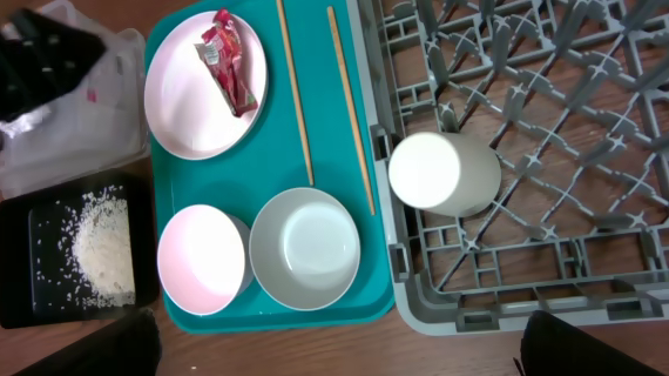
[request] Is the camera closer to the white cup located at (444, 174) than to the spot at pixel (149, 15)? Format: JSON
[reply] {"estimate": true}
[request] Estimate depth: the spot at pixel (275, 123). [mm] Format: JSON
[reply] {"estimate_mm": 450}
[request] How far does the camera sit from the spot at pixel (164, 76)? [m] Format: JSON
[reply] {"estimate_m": 0.498}
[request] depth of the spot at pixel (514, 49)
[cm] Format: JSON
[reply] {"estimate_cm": 35.8}
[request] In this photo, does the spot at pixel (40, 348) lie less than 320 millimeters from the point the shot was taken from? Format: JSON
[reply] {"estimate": false}
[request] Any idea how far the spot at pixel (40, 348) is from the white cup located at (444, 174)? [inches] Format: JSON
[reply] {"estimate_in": 25.8}
